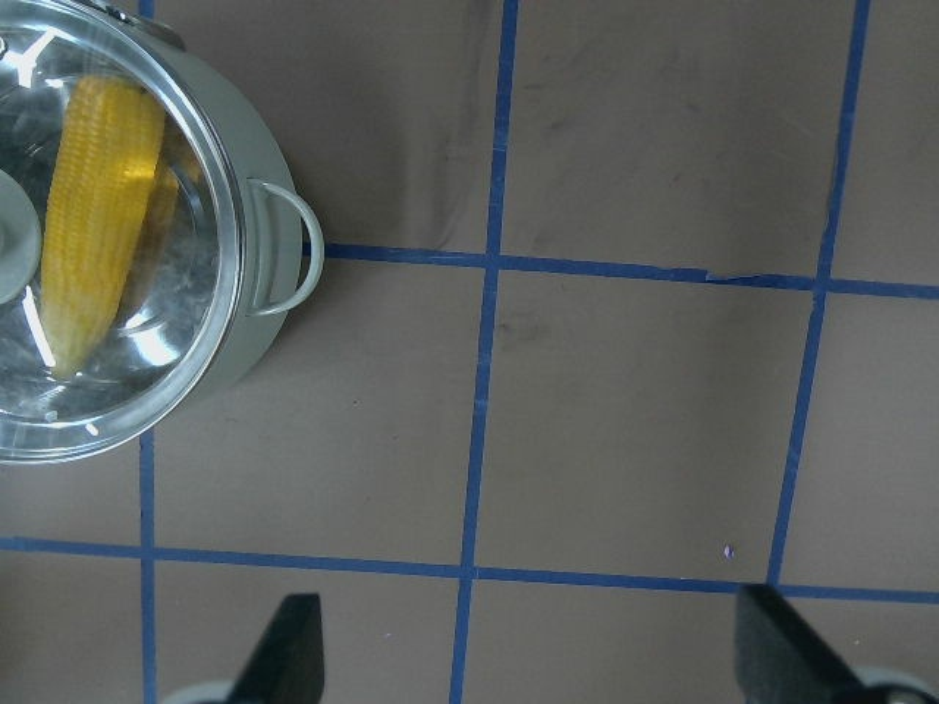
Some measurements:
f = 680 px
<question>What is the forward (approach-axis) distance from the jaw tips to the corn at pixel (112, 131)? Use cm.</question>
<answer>Looks like 23.0 cm.</answer>
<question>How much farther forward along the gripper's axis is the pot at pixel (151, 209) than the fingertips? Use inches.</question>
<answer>10.3 in forward.</answer>
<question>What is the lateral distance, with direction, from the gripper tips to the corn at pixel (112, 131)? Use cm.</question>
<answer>21.2 cm to the left, more or less.</answer>
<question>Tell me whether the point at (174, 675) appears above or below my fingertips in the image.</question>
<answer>In the image, the point at (174, 675) is below the fingertips.</answer>
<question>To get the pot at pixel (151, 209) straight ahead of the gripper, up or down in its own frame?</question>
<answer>It's up.</answer>
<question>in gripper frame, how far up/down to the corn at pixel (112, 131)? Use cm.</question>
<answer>You'd move 16.0 cm up.</answer>
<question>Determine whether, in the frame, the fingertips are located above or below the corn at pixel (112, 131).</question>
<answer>The fingertips appear below the corn at pixel (112, 131) in the frame.</answer>
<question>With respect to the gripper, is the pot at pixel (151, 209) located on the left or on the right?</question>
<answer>Hmm, left.</answer>
